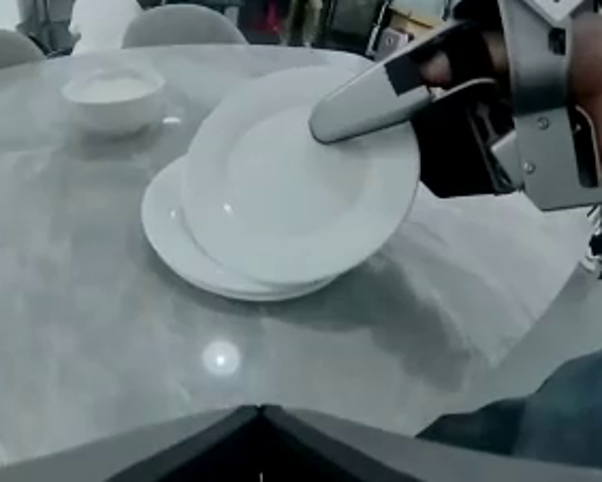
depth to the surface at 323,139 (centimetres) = 18.6
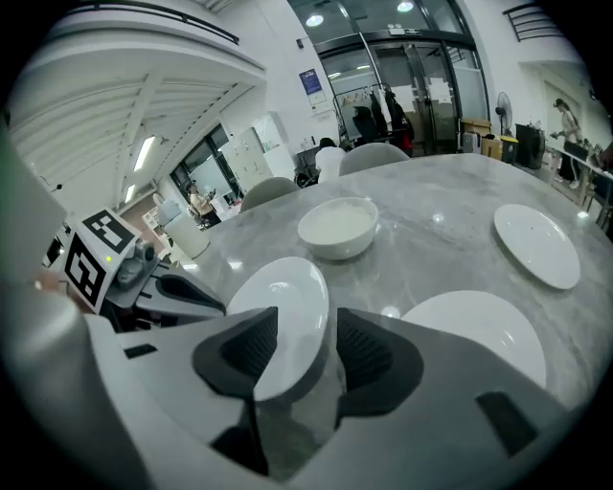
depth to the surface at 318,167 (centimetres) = 197.8
